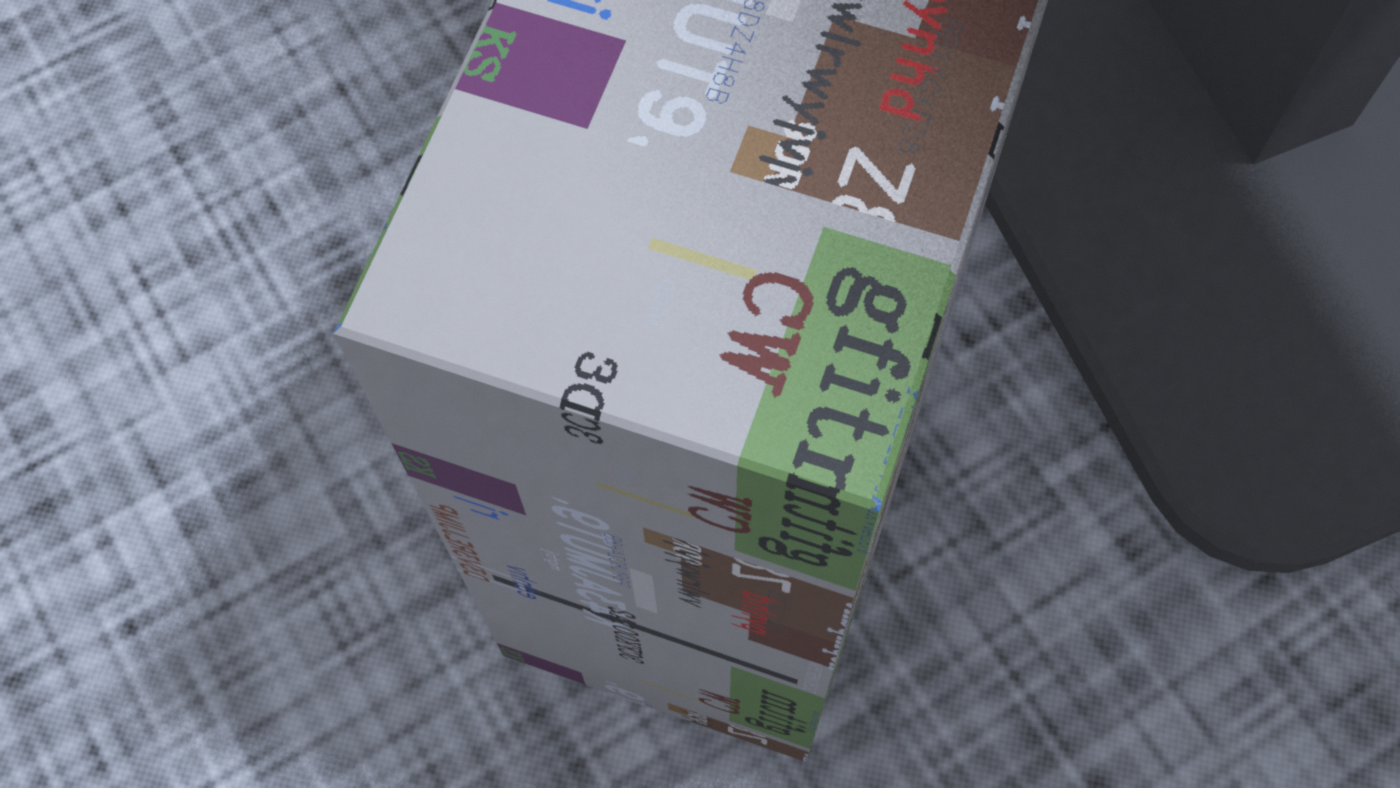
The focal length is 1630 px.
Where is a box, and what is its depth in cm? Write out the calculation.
Pixel: (683, 324)
Edges: (393, 208), (928, 381)
Apparent size = sqrt((928 - 393)^2 + (381 - 208)^2) = 562 px
True size: about 6.3 cm
Depth = focal length * true size / apparent size = 1630 * 6.3 / 562 = 18.3 cm
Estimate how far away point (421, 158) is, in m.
0.19
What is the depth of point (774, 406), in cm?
17.5
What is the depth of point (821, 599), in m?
0.21
